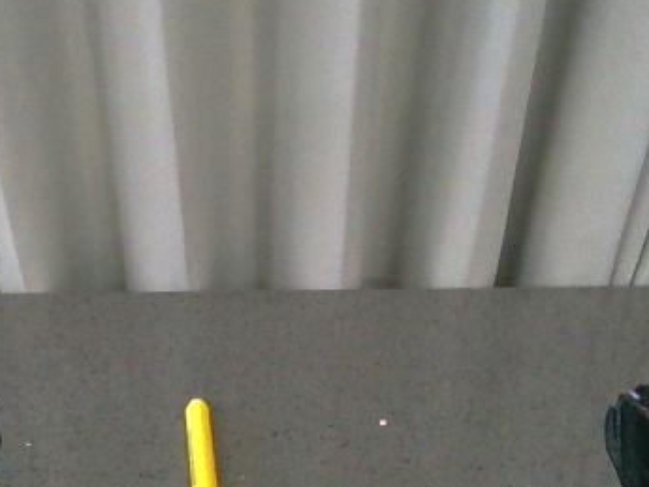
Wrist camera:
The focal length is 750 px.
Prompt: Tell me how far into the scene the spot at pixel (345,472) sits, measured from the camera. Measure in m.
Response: I'd estimate 0.478 m.

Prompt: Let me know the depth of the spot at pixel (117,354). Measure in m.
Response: The camera is 0.574 m from the spot at pixel (117,354).

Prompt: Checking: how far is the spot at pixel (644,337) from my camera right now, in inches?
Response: About 24.8 in.

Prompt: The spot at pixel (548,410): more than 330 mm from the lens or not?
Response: yes

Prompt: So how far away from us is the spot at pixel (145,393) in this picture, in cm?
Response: It's roughly 53.4 cm from the lens.

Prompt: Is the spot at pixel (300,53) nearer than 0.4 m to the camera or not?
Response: no

